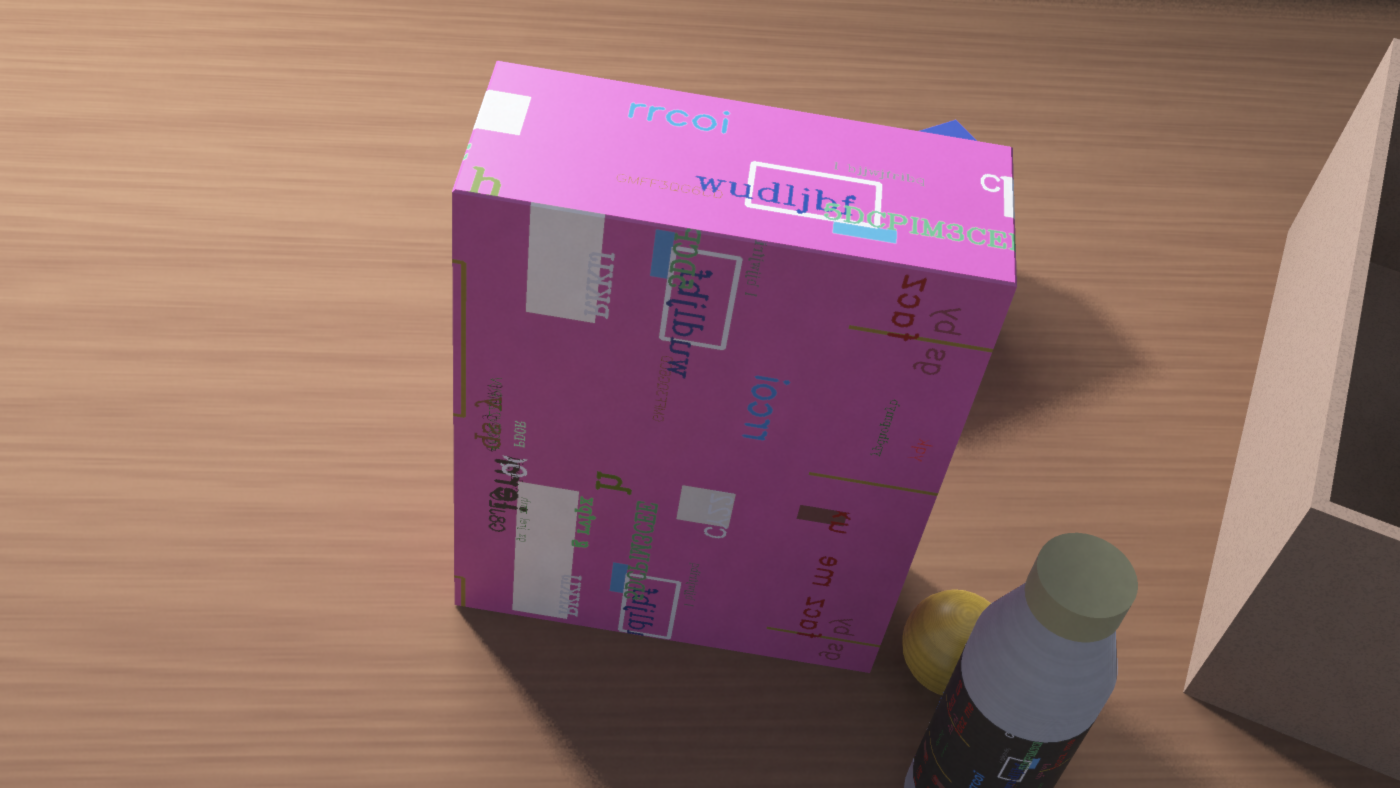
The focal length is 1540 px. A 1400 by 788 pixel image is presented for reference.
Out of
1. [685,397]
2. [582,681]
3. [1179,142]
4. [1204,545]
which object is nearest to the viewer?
[685,397]

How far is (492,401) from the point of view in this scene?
0.49m

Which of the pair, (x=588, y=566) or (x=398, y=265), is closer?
(x=588, y=566)

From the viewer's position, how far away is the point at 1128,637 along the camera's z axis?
2.003 ft

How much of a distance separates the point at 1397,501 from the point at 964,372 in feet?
1.03

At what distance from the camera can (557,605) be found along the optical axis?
0.57m

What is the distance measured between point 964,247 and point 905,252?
0.02m

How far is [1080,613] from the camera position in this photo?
0.44 metres

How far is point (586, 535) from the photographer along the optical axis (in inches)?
21.28

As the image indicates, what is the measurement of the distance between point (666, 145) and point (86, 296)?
13.17 inches

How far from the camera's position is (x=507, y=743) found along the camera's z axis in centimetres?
54.9

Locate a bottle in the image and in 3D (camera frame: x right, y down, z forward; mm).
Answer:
[1031,673], at (99, 84, 460)

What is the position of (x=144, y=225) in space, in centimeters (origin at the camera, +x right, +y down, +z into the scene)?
(-25.2, -7.6, 69.7)

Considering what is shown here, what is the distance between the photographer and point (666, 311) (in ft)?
1.49

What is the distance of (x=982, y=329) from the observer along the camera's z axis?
444 mm

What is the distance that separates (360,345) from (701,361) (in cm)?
24.6

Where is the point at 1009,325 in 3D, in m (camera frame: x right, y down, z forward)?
(0.145, -0.032, 0.720)

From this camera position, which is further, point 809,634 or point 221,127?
point 221,127
